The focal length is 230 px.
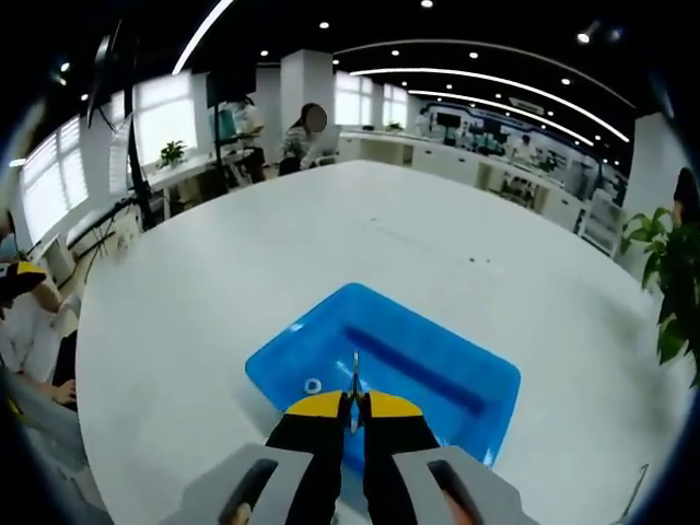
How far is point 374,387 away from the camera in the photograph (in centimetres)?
18.0

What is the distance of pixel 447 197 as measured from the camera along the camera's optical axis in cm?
59.7

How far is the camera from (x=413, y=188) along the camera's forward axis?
63.6 cm

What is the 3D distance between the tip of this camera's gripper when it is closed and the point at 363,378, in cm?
6.5

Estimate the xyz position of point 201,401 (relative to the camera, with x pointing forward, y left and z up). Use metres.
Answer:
(0.154, 0.135, -0.108)

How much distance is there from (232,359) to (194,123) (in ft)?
14.56

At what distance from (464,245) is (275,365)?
1.191ft

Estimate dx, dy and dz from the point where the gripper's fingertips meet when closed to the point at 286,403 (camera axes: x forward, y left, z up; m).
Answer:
(0.002, 0.046, -0.015)

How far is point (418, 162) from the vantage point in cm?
230.7

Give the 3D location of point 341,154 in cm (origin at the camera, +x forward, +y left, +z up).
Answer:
(287.4, 15.2, 175.2)

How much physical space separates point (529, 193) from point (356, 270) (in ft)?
15.28

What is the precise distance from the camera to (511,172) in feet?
6.28

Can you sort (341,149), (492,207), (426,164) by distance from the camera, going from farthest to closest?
(341,149) → (426,164) → (492,207)

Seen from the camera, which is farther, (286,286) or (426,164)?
(426,164)

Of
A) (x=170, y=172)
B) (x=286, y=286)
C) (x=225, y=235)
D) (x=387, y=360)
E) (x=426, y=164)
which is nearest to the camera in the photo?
(x=387, y=360)

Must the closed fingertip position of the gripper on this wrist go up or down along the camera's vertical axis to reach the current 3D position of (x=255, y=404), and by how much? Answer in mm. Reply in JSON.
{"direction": "down", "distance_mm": 42}

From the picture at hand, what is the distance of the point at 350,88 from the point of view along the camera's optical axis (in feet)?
12.94

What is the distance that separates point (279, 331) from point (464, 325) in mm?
201

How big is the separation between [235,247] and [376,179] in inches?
20.34

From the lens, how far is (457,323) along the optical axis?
0.24 m

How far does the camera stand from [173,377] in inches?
6.51

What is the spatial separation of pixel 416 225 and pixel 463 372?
32.2cm

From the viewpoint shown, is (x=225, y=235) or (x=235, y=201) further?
(x=235, y=201)

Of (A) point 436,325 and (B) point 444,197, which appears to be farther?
(B) point 444,197

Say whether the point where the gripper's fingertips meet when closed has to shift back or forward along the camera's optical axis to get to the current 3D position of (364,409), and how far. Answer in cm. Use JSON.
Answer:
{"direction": "back", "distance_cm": 4.1}

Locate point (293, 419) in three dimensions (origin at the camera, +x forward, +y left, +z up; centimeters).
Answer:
(7.2, 2.2, -5.1)

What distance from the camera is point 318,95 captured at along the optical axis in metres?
3.43
